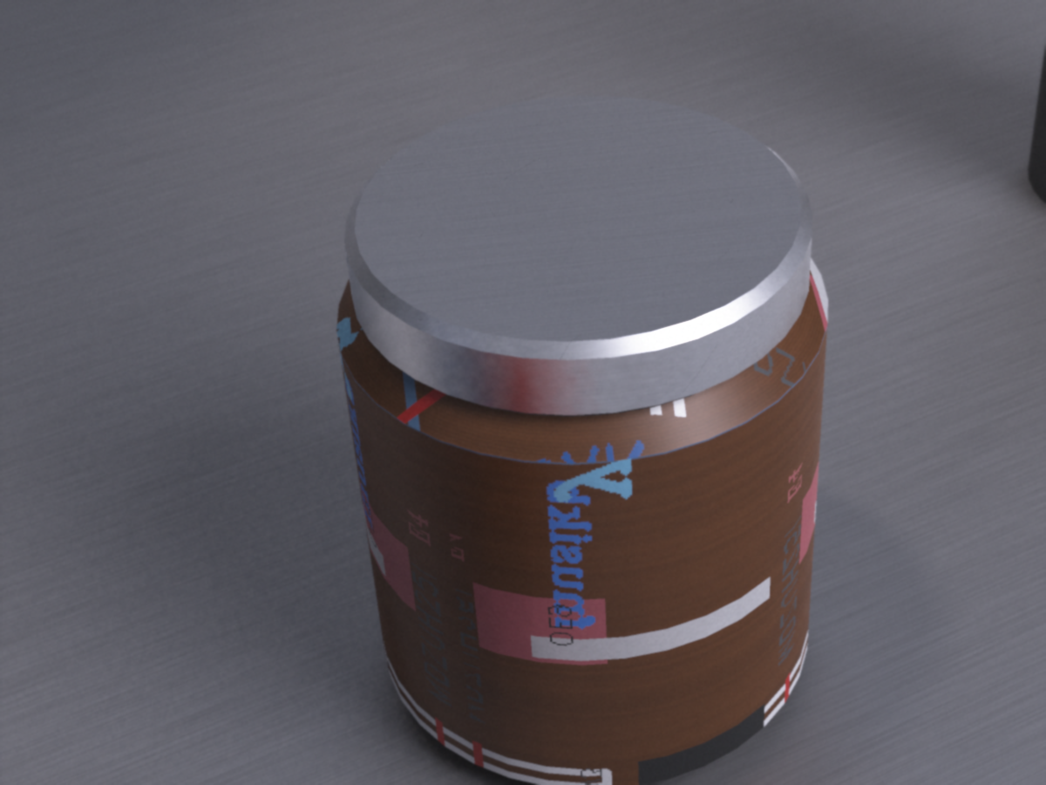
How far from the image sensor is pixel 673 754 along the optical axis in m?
0.33

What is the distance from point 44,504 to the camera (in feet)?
1.37

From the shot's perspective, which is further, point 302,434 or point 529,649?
point 302,434

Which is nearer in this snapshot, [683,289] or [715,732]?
[683,289]

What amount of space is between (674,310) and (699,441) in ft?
0.07

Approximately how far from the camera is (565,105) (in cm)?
33.4

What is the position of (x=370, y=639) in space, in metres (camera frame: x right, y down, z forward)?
(-0.032, 0.052, 0.377)

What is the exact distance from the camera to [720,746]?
0.34m

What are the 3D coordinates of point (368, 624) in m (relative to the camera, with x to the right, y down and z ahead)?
(-0.033, 0.049, 0.381)

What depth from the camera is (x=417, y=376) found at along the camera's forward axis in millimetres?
292

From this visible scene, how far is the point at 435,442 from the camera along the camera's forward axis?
0.29 meters

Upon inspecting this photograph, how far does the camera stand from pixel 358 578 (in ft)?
1.28

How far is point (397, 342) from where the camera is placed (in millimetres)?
292

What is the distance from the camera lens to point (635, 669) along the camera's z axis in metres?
0.32

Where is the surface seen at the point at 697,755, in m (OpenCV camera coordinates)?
(0.033, 0.068, 0.336)

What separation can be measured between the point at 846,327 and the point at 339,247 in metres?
0.14

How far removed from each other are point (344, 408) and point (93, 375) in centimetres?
6.7

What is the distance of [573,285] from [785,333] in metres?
0.04

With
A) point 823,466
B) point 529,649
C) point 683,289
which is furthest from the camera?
point 823,466

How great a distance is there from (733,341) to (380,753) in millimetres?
121

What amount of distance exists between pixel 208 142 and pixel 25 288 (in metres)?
0.08

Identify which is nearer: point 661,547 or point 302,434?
point 661,547

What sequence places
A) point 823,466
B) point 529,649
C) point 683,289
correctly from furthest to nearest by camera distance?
point 823,466 > point 529,649 > point 683,289
